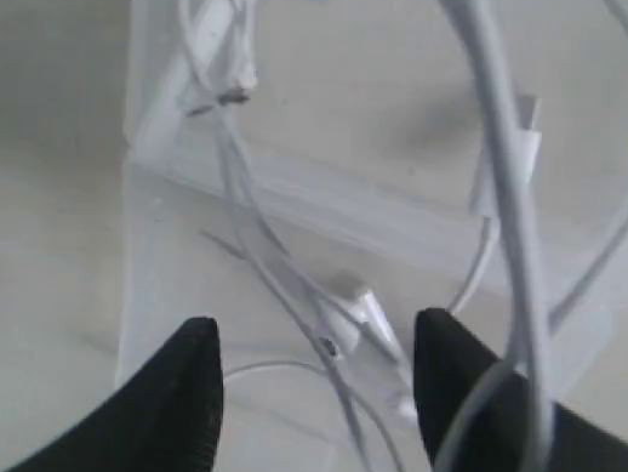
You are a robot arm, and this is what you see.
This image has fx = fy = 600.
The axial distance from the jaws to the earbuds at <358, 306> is 1.6 inches.
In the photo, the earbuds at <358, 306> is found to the right of the gripper.
